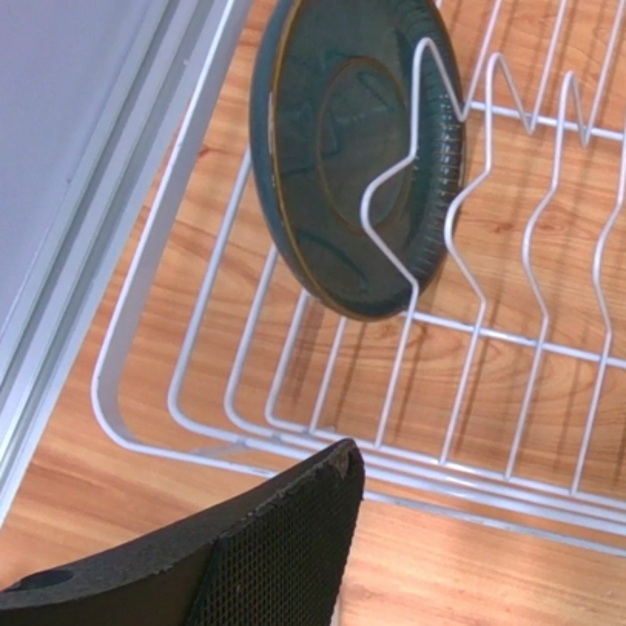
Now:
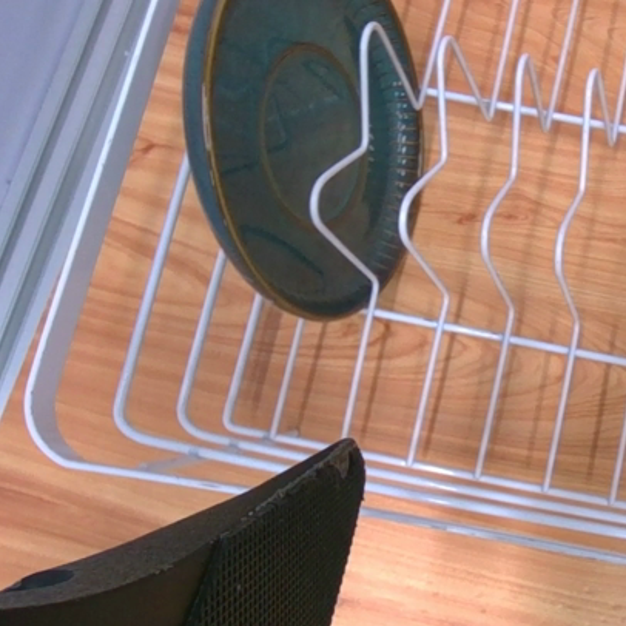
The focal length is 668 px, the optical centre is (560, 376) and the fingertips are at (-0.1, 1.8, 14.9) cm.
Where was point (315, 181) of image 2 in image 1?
[367, 185]
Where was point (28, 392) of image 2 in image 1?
[95, 377]
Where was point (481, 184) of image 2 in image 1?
[519, 195]
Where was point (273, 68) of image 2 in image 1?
[332, 79]
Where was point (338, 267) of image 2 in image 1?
[381, 270]
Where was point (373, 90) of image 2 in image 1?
[422, 101]
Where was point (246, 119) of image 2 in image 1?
[305, 126]
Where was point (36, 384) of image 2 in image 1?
[102, 370]
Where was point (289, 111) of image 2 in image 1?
[341, 120]
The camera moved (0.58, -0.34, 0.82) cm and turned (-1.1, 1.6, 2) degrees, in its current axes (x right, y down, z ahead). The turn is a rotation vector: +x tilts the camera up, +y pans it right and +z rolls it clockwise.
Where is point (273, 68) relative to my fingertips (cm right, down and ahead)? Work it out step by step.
In image 1: (332, 79)
Lens distortion: small
Without the rotation = (332, 79) rotated by (1.1, -1.6, -2) degrees = (298, 69)
Shift in x = 298 - 273 = 25 px
Pixels from centre = 298 - 560 = -262 px
Depth = (focal length × move right - pixels from centre × move ahead) / shift = (668 × 0.58 - (-262) × 0.82) / 25 = (387.44 - (-214.84)) / 25 = 602.28 / 25 = 24.1 cm
Right of the camera ≈ -10.5 cm
Down from the camera ≈ -11.2 cm
From the fingertips = (right, down, depth) - fingertips = (-10.5, -11.2, 24.1) - (-0.1, 1.8, 14.9) = (-10.4, -13.0, 9.2) cm
Between the fingers? no
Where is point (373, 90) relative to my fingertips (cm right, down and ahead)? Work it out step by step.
In image 1: (422, 101)
Lens distortion: small
Without the rotation = (422, 101) rotated by (1.1, -1.6, -2) degrees = (391, 89)
Shift in x = 391 - 373 = 18 px
Pixels from centre = 391 - 560 = -169 px
Depth = (focal length × move right - pixels from centre × move ahead) / shift = (668 × 0.58 - (-169) × 0.82) / 18 = (387.44 - (-138.58)) / 18 = 526.02 / 18 = 29.2 cm
Right of the camera = (x - centre x) × depth / focal length = (373 - 560) × 29.2 / 668 = -8.2 cm
Down from the camera = (y - centre y) × depth / focal length = (90 - 376) × 29.2 / 668 = -12.5 cm
From the fingertips = (right, down, depth) - fingertips = (-8.2, -12.5, 29.2) - (-0.1, 1.8, 14.9) = (-8.1, -14.3, 14.3) cm
Between the fingers? no
